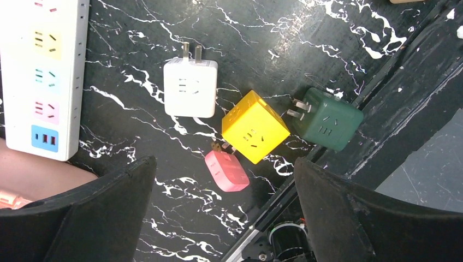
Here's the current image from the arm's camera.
Q1. Which edge of the photo, left or right, is the green cube near 327,117 nearer to?
A1. right

Q2. As the camera sees it, on which side, right or left, is the yellow cube near 254,125 free to be touched without a sideways swipe also catching the socket?
A2. right

Q3. To avoid crossing, the arm entering from the image's right edge should take which object, the socket or the yellow cube near 254,125?
A3. the yellow cube

Q4. Which half of a non-mirrored copy of this photo contains the green cube near 327,117, left or right?
A4. right

